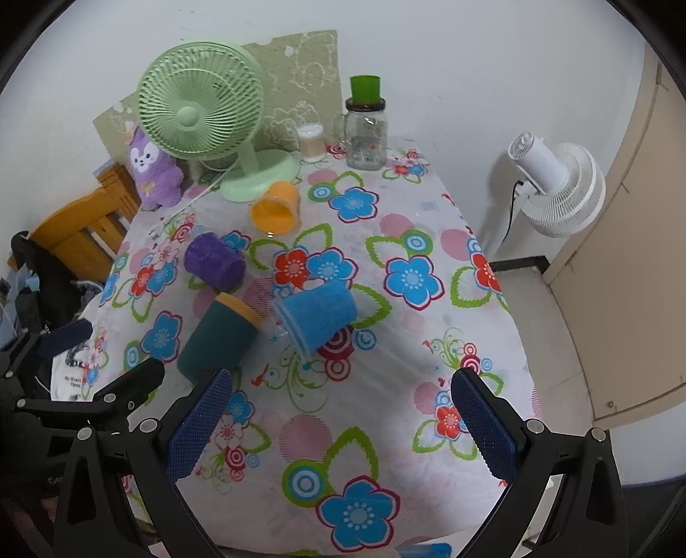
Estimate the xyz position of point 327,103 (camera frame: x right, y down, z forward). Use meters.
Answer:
(-0.030, -0.416, 0.468)

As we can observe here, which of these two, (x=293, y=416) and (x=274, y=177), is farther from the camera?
(x=274, y=177)

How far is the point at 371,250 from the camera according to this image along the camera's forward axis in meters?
0.377

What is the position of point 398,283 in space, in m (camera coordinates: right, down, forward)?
(0.076, -0.013, 0.344)

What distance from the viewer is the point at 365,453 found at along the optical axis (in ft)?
0.793

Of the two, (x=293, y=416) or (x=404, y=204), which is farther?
(x=404, y=204)

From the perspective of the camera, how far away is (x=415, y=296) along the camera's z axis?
33.2 cm

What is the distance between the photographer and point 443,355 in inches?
11.38

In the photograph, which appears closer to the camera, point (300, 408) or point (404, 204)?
point (300, 408)

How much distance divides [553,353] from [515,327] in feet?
3.362

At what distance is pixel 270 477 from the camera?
231 millimetres

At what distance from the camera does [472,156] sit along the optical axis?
1.998 feet

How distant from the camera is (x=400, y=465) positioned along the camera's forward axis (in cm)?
23.0

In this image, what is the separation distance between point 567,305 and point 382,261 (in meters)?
1.229

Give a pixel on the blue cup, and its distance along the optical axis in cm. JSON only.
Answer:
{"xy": [317, 316], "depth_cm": 26.4}

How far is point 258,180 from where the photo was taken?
46.7cm

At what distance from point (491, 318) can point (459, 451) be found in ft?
0.567

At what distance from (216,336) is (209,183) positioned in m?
0.435
